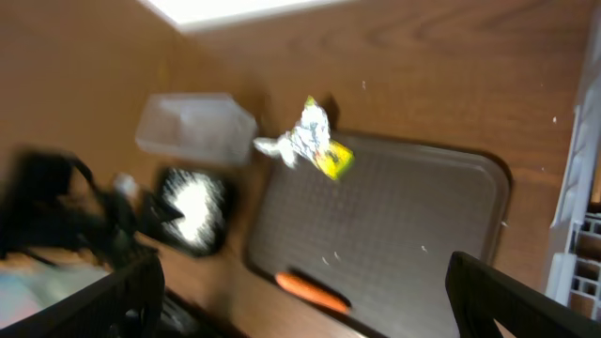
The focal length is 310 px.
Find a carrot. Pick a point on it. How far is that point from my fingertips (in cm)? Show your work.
Where the fingertips would meet: at (297, 279), depth ≈ 9.5 cm
Carrot: at (293, 283), depth ≈ 52.5 cm
Ahead = object depth - fingertip depth = 52.5 - 9.5 = 43.0 cm
Right of the fingertips ≈ -0.7 cm
Down from the fingertips ≈ 16.4 cm
Distance = √(ahead² + right² + down²) = √(43.0² + (-0.7)² + 16.4²) = 46.0 cm
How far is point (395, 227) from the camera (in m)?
0.479
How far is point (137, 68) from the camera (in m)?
0.946
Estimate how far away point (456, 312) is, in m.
0.090
